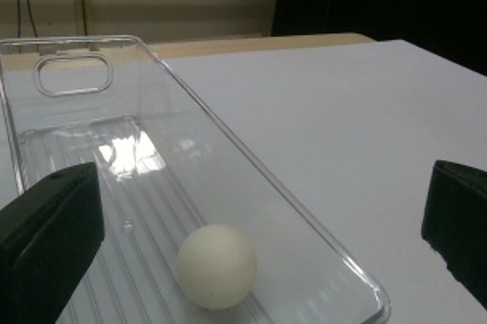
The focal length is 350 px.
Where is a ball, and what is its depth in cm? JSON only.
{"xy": [217, 267], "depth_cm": 16.4}
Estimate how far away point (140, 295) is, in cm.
18.4
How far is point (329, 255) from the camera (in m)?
0.135
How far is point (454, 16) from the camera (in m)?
0.928
